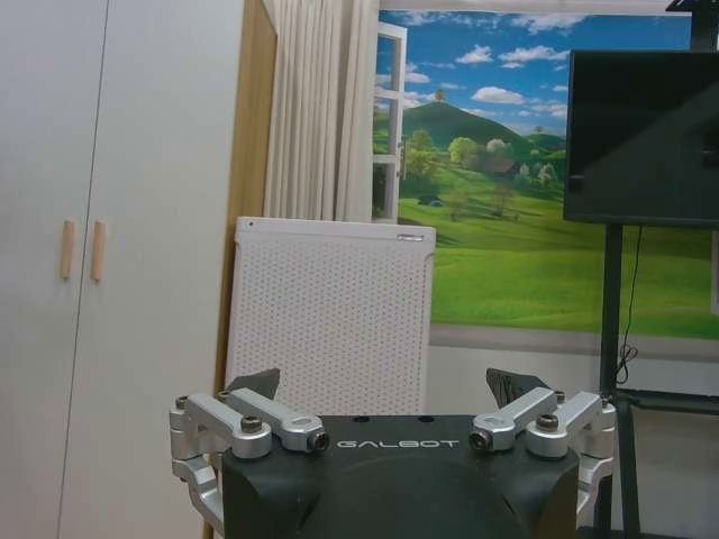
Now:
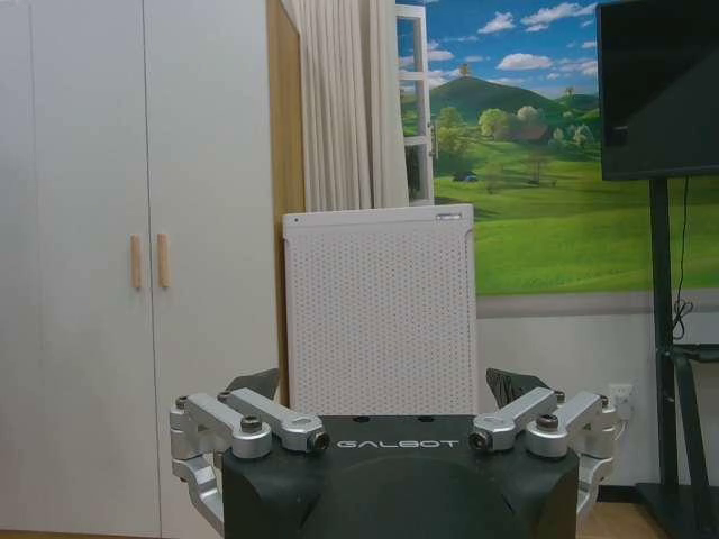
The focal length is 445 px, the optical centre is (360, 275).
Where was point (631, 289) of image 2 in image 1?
[580, 330]
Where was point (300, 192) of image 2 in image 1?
[259, 196]
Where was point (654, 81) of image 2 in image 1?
[618, 130]
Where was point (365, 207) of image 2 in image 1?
[326, 219]
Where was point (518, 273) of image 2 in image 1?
[473, 303]
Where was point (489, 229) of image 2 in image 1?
[448, 256]
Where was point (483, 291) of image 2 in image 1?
[437, 318]
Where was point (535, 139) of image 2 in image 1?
[502, 172]
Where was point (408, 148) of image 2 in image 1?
[376, 166]
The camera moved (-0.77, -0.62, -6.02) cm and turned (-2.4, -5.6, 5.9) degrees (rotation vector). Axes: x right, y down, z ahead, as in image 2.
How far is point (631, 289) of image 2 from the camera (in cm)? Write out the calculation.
Same point in image 1: (580, 330)
Lens distortion: small
With the camera's turn undone = (580, 330) rotated by (2.4, 5.6, -5.9) degrees = (640, 287)
Parallax in x = 640 - 631 = 9 px, too small to triangulate
Depth ≈ 160.8 cm
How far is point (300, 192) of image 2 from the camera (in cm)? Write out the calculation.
Same point in image 1: (259, 196)
Lens distortion: small
With the camera's turn undone = (259, 196) rotated by (2.4, 5.6, -5.9) degrees = (295, 187)
Parallax in x = 295 - 300 = -5 px, too small to triangulate
Depth ≈ 160.0 cm
